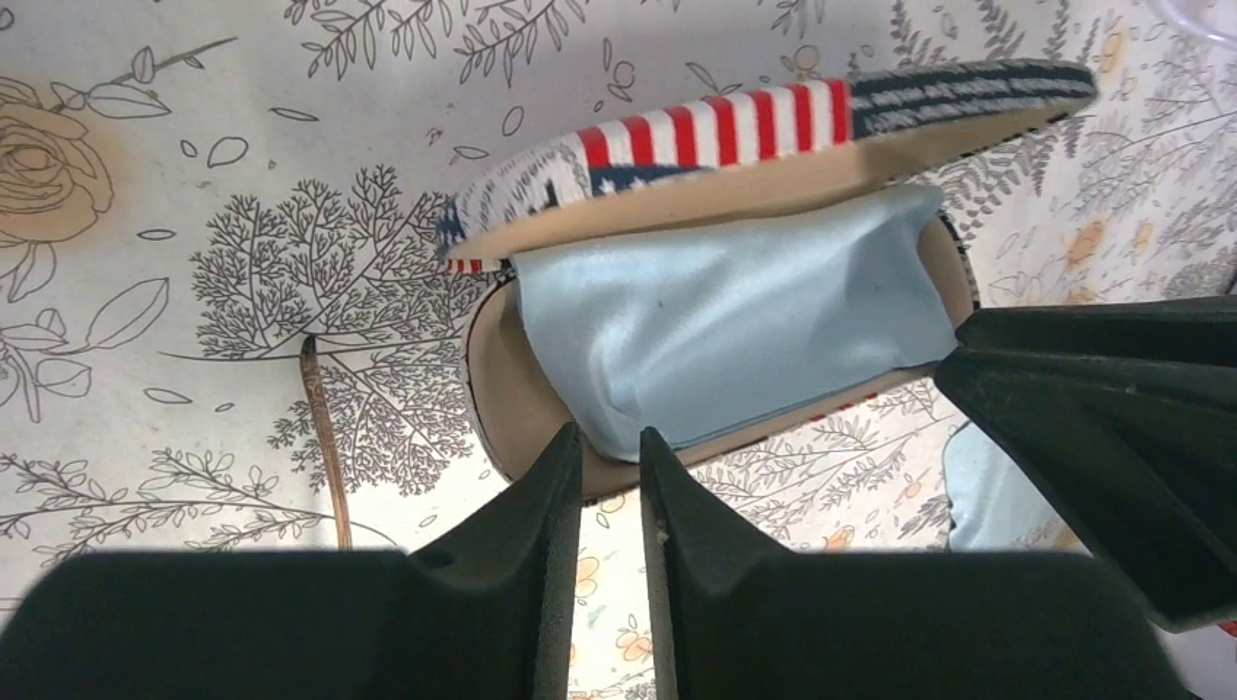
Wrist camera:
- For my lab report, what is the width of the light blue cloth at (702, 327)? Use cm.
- ~5.1 cm
